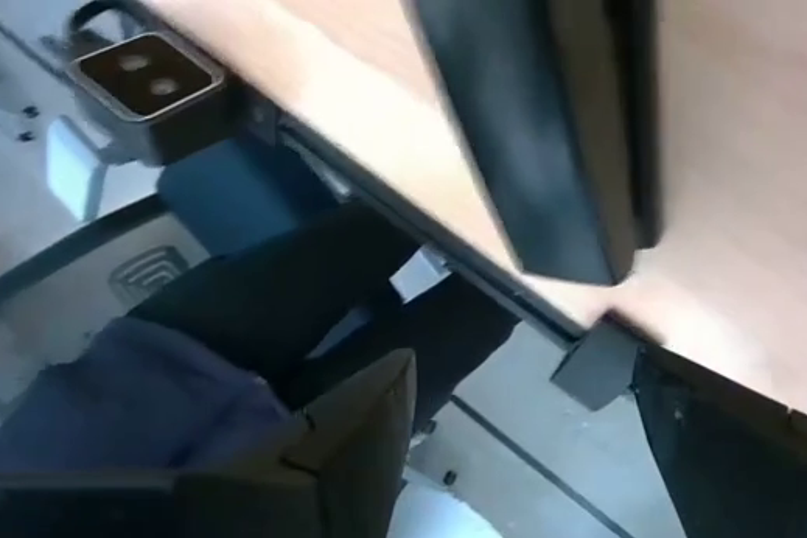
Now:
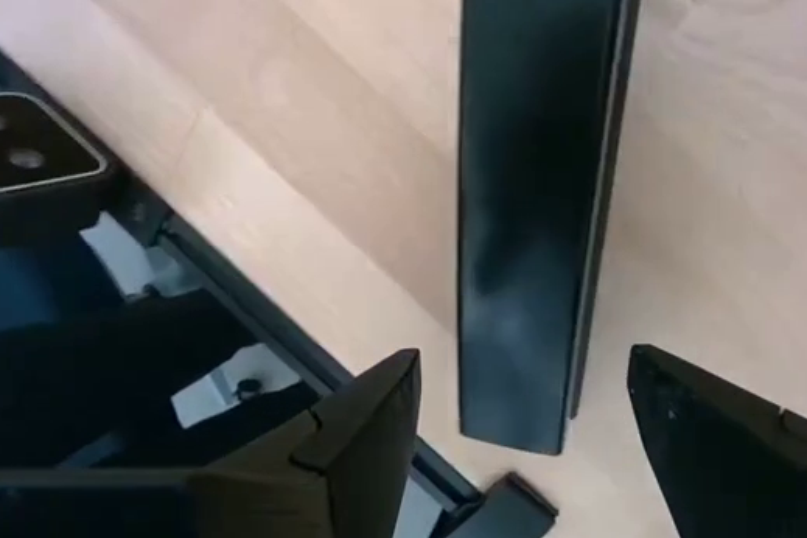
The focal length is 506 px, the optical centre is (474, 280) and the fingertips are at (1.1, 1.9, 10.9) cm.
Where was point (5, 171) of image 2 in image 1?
[152, 100]
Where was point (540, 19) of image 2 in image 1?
out of view
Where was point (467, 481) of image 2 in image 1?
[572, 320]
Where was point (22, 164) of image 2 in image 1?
[161, 91]
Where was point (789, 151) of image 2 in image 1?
out of view
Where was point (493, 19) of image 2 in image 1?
out of view
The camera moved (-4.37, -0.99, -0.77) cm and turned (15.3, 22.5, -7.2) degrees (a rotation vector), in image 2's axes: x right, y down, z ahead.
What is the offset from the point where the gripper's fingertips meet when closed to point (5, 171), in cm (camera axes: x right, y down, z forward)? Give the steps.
Same point in image 1: (152, 100)
Lens distortion: small
Without the rotation = (152, 100) rotated by (-15.3, -22.5, 7.2) degrees = (-160, 135)
Shift in x = -160 − 5 = -165 px
Pixels from centre = -160 − 474 = -634 px
Depth = (focal length × move right − pixels from centre × move ahead) / shift = (506 × (-4.37) − (-634) × (-0.77)) / (-165) = (-2211.22 − 488.18) / (-165) = -2699.4 / (-165) = 16.4 cm
Right of the camera ≈ -15.4 cm
Down from the camera ≈ -3.6 cm
Offset = (right, down, depth) − fingertips = (-15.4, -3.6, 16.4) − (1.1, 1.9, 10.9) = (-16.5, -5.5, 5.5) cm
Would the fingertips close on that exact spot? no
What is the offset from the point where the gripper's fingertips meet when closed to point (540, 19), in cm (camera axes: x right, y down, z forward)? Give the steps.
Same point in image 1: out of view, so can't triangulate
Depth by eye ≈ 9.2 cm
Right of the camera = (x − centre x) × depth / focal length = (540 − 474) × 9.2 / 506 = 1.2 cm
Down from the camera = (y − centre y) × depth / focal length = (19 − 280) × 9.2 / 506 = -4.7 cm
Offset = (right, down, depth) − fingertips = (1.2, -4.7, 9.2) − (1.1, 1.9, 10.9) = (0.1, -6.6, -1.7) cm
Would the fingertips close on that exact spot? no
